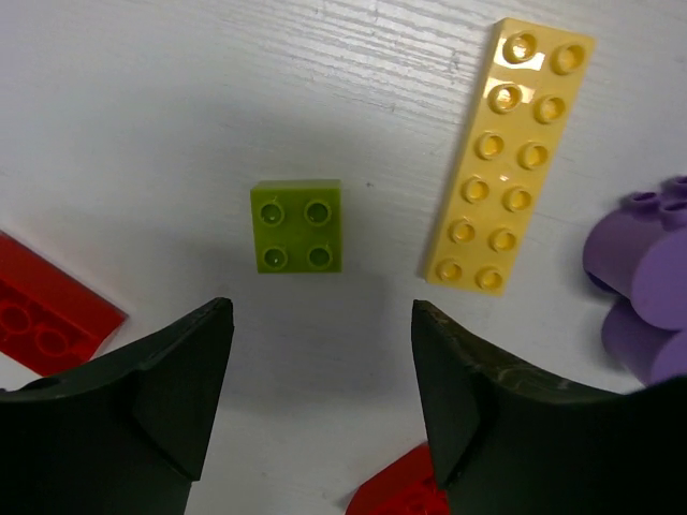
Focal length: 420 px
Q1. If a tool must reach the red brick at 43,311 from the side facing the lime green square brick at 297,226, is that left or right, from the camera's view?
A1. right

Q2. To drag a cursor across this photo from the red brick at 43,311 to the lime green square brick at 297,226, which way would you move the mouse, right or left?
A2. right

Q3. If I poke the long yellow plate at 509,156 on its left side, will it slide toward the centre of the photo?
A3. no

